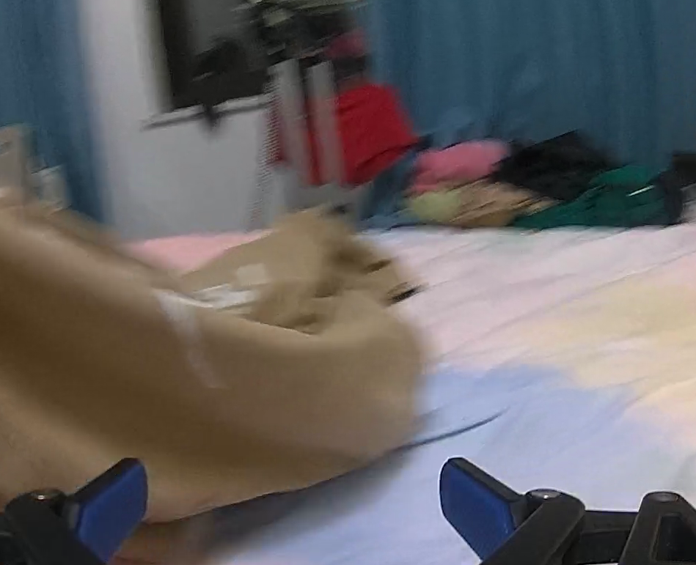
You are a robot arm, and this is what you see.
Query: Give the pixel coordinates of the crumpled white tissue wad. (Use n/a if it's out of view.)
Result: n/a
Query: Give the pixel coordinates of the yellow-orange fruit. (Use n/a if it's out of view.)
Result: n/a
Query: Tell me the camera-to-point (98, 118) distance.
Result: 1.85 metres
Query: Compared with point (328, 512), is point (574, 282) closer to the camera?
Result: Nope
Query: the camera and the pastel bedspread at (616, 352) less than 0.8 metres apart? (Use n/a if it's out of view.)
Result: Yep
